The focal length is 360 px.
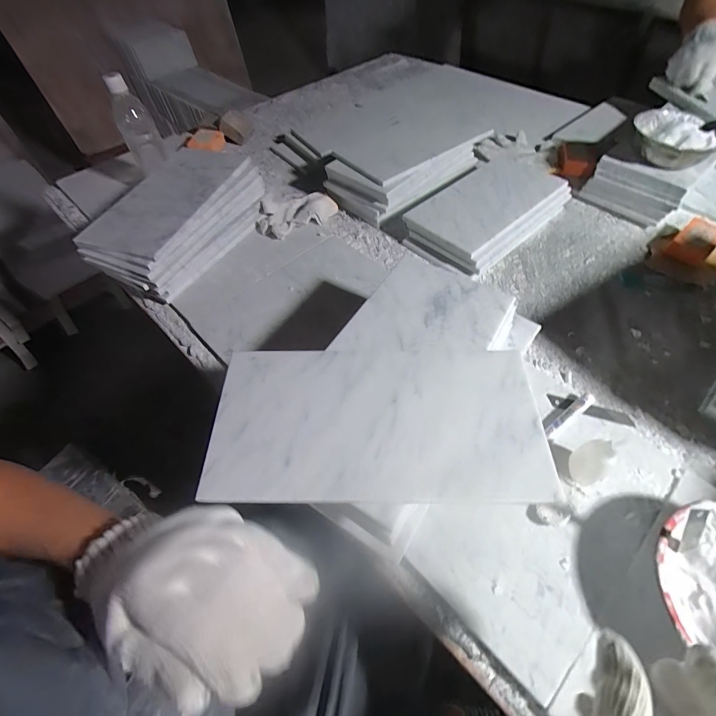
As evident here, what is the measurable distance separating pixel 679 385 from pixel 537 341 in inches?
7.50

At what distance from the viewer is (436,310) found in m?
0.429

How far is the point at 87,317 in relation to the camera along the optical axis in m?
1.543

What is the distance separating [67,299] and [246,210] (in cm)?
128.2

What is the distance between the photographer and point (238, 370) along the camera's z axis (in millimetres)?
376

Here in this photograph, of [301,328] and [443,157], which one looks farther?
[443,157]

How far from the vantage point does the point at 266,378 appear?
0.373m

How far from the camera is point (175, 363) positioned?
5.436ft

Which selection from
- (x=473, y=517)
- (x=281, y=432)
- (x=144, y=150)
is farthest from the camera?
(x=144, y=150)

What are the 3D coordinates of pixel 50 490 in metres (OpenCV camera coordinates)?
(-0.266, 0.115, 0.314)

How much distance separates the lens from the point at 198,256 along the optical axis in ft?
2.068

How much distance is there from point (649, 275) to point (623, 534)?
45.5 centimetres

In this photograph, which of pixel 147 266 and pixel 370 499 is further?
pixel 147 266

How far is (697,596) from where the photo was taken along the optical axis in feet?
1.064

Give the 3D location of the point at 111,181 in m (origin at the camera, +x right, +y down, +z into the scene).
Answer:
(-0.569, -0.409, 0.841)

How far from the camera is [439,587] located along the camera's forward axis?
14.39 inches

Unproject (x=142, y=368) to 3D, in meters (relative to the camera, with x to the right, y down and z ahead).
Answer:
(-0.970, 0.047, 1.639)

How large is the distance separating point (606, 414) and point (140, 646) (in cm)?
52.1

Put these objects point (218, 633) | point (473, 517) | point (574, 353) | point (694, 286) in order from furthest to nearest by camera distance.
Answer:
1. point (694, 286)
2. point (574, 353)
3. point (473, 517)
4. point (218, 633)

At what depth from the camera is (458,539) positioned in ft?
1.271

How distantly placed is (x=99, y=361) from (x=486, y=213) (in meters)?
1.694

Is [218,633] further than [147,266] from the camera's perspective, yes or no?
No

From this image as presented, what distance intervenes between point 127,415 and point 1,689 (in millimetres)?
1754
